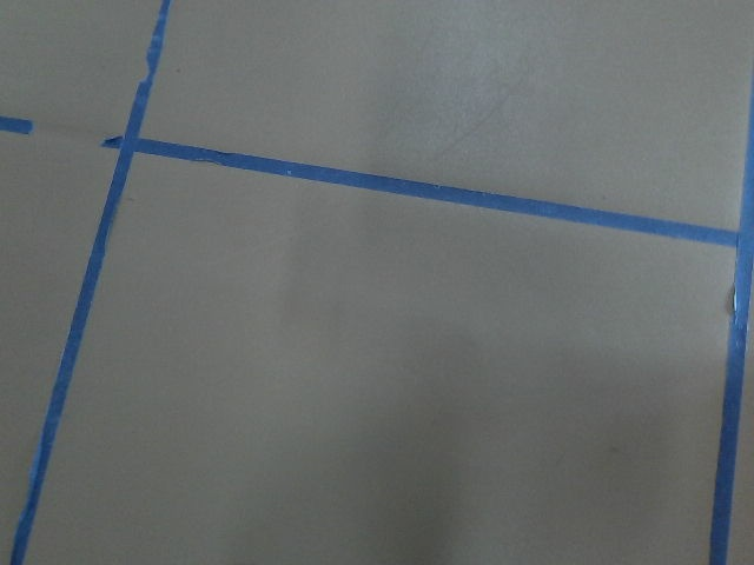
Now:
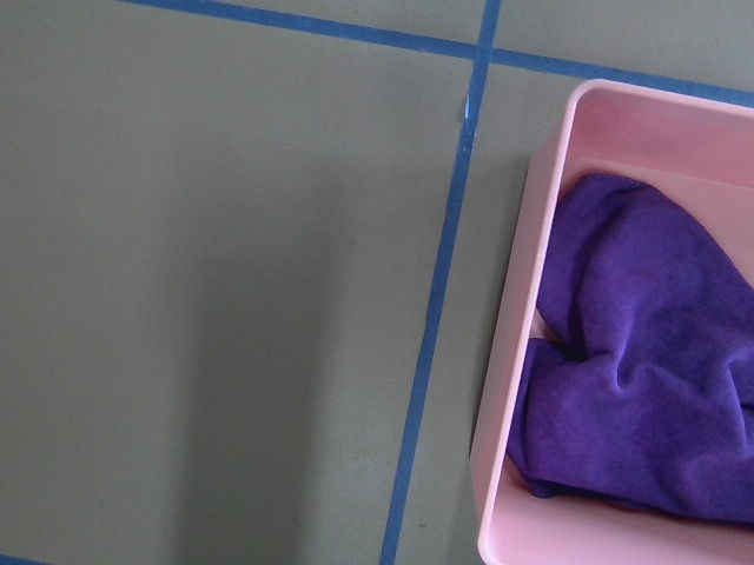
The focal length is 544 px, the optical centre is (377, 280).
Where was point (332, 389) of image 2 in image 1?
out of view
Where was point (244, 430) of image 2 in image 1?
out of view
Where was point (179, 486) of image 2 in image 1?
out of view
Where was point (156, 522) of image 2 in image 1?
out of view
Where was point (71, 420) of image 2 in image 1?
out of view
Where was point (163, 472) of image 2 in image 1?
out of view
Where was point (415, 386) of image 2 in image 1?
out of view
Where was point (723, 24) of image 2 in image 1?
out of view
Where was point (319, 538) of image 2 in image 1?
out of view
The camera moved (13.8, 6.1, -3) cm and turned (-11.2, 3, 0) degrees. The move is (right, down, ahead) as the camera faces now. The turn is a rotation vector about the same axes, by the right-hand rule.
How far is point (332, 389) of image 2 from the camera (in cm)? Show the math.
Match in image 1: out of view, so can't triangulate
Estimated depth ≈ 37.1 cm
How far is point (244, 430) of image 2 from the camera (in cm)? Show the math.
Match in image 1: out of view, so can't triangulate
Estimated depth ≈ 37.4 cm
